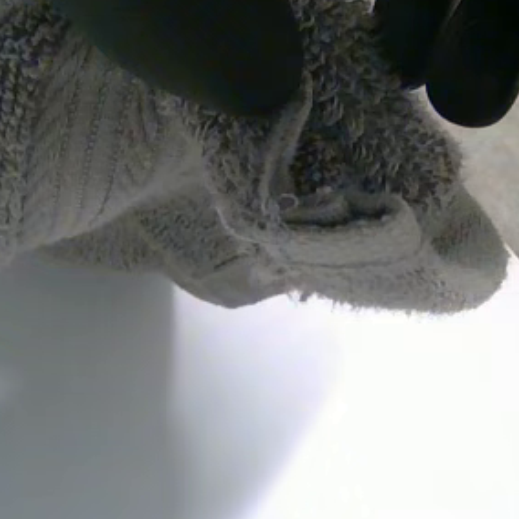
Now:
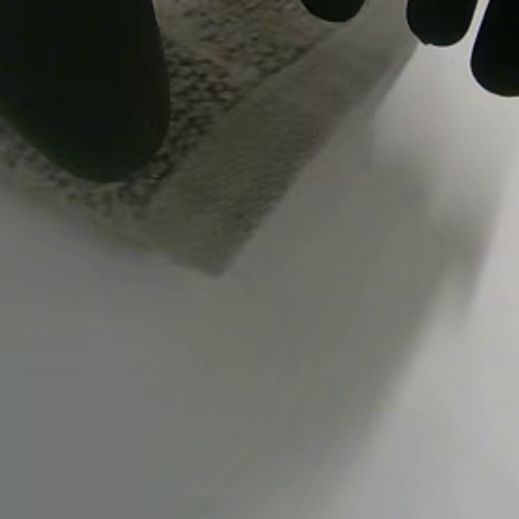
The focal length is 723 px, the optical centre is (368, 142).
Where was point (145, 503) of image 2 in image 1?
out of view
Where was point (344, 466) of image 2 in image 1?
out of view
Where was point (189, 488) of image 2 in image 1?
out of view
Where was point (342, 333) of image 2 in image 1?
out of view
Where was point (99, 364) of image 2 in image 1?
out of view
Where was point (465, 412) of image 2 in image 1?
out of view
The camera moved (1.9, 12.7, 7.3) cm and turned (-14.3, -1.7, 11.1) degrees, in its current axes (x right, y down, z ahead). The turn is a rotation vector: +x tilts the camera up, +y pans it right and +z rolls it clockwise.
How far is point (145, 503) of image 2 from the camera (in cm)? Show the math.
In image 1: out of view, so can't triangulate
Depth by eye ≈ 10.7 cm
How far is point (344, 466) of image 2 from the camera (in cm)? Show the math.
In image 1: out of view, so can't triangulate
Depth by eye ≈ 13.1 cm
